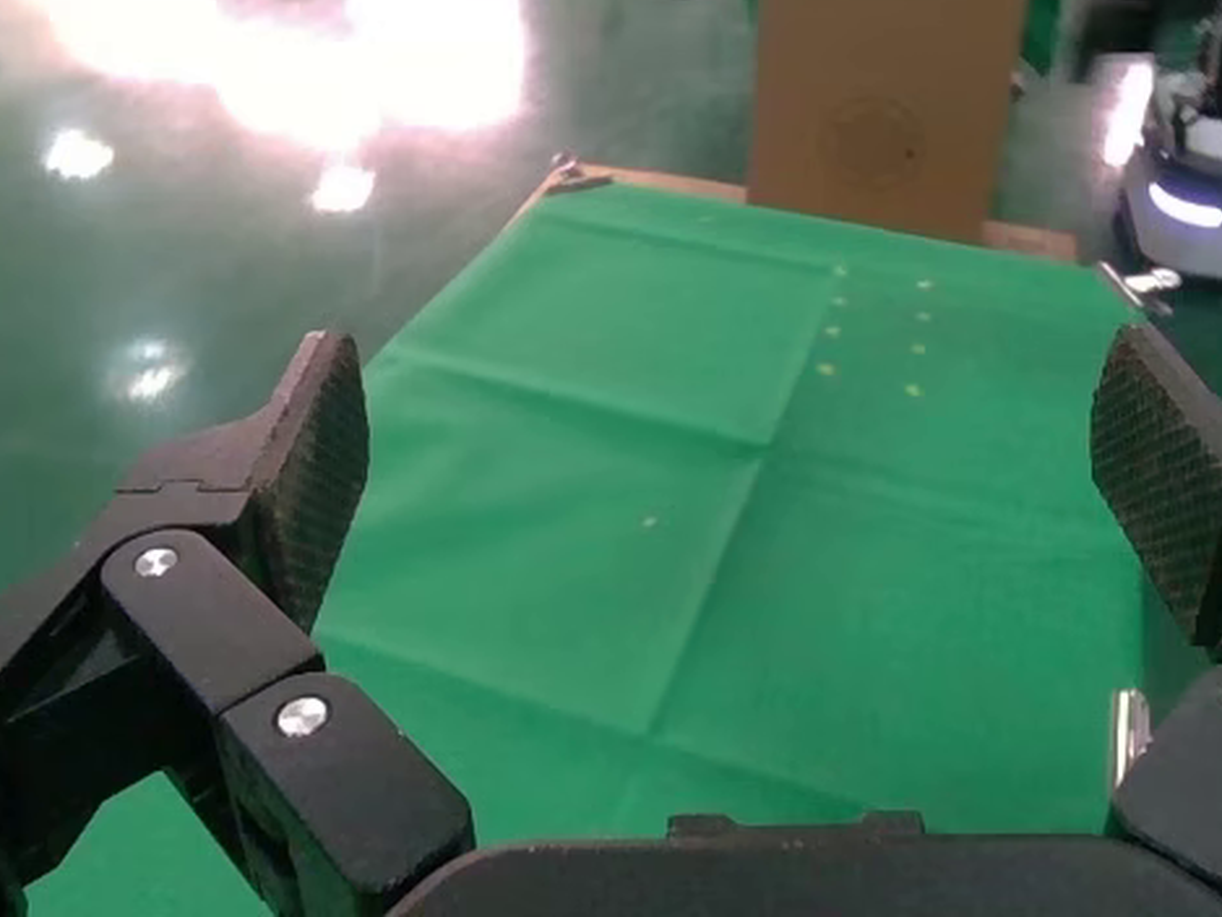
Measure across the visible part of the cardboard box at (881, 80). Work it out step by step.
Actual size ≈ 41.5 cm
Edge pixels: (753, 61), (1008, 100)
Size in pixels = √((1008 - 753)² + (100 - 61)²) = 258 px
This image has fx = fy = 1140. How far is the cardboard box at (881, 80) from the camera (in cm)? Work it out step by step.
Depth = focal length · actual size / size in pixels = 1140 · 41.5 / 258 = 183.4 cm
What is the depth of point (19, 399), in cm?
212.0
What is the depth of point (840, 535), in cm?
78.4
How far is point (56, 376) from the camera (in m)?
2.18
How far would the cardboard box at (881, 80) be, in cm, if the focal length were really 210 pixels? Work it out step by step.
Depth = focal length · actual size / size in pixels = 210 · 41.5 / 258 = 33.8 cm
